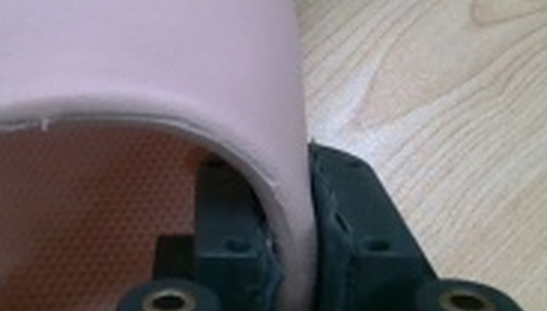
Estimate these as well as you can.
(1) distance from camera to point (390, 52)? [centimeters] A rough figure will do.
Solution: around 19 cm
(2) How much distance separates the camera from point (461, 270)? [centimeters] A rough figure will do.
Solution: around 16 cm
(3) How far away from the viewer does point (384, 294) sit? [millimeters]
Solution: around 76 mm
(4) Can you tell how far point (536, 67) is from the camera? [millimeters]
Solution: around 194 mm
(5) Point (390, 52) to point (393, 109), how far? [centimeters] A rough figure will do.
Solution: around 2 cm
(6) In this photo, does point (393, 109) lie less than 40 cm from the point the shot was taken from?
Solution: yes
